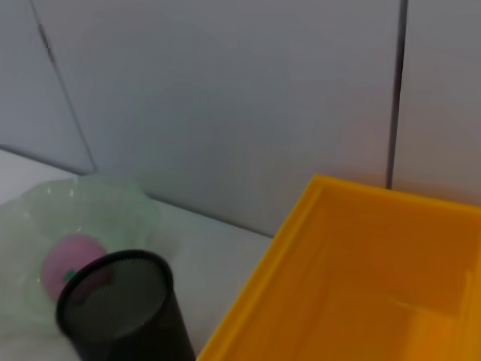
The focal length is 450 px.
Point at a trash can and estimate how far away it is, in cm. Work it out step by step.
Location: (119, 312)
Opposite edges: (57, 305), (177, 305)
Size in the image = 177 - 57 = 120 px
Real size ≈ 8.2 cm
Distance = focal length × real size / size in the image = 450 × 8.2 / 120 = 30.7 cm
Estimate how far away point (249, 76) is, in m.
0.390
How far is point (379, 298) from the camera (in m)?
0.411
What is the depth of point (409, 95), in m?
0.329
